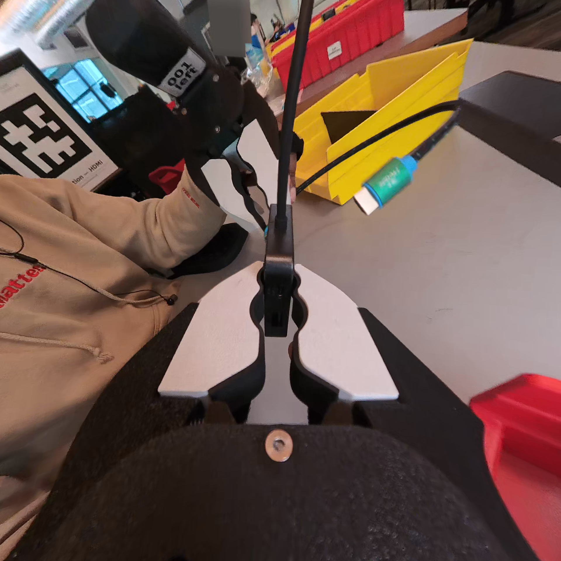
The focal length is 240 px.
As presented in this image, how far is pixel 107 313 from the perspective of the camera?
386mm

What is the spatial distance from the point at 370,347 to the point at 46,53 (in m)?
7.74

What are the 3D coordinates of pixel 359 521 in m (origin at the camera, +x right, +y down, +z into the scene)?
(0.013, 0.041, 0.040)

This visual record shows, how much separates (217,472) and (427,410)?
52 mm

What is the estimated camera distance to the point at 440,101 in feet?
1.25

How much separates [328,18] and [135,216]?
1.08 meters

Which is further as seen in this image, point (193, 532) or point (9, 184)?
point (9, 184)

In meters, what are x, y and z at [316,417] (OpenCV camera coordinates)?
(0.033, 0.127, 0.218)

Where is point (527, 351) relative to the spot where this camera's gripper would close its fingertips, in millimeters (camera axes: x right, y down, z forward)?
(194, 64, 40)

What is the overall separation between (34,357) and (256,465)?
0.37 metres

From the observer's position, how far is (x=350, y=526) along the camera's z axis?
0.130 ft

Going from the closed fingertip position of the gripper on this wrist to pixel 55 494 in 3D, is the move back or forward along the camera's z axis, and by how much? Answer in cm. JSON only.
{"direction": "back", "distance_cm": 9.9}

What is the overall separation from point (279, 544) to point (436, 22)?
101.2 centimetres

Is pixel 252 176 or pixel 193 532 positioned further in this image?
pixel 252 176

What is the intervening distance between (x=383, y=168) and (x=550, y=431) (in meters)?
0.31

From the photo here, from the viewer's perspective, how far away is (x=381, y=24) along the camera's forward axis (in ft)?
2.30

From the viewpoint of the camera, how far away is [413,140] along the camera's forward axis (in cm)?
40.1

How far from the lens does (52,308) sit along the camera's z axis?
0.33 metres

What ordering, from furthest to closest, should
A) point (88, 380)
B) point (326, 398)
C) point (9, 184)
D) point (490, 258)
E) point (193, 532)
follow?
point (9, 184)
point (88, 380)
point (490, 258)
point (326, 398)
point (193, 532)

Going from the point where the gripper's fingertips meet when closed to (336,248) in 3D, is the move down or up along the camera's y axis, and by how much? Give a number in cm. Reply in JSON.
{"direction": "up", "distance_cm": 3.9}

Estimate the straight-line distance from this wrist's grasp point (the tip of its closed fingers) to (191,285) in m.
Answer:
0.35

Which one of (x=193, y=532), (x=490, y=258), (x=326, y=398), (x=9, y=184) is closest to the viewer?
(x=193, y=532)

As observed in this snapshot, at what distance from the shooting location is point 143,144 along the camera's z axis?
3.480 feet

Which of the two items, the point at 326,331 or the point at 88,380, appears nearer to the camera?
the point at 326,331

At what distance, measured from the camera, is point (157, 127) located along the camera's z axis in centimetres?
110.9

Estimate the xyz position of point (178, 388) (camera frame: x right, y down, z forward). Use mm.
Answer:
(-28, 29, 64)

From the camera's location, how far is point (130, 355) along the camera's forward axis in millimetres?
343
